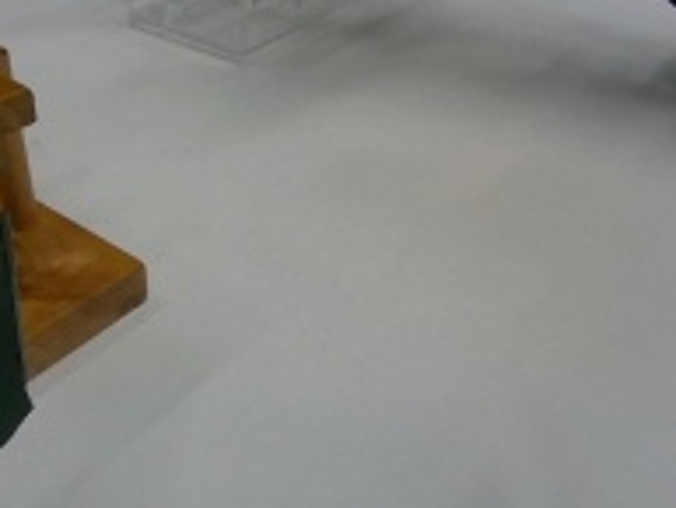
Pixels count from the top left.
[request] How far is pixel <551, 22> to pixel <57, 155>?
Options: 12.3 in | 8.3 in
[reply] 12.3 in
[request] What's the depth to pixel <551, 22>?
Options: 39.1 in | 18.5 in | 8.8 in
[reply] 18.5 in
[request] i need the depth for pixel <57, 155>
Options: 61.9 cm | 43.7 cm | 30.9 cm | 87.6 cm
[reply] 30.9 cm
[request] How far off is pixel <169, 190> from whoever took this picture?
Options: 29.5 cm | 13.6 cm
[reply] 29.5 cm
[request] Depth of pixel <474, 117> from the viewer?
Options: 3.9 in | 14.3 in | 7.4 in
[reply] 14.3 in
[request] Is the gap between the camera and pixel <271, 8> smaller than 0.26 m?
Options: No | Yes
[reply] No
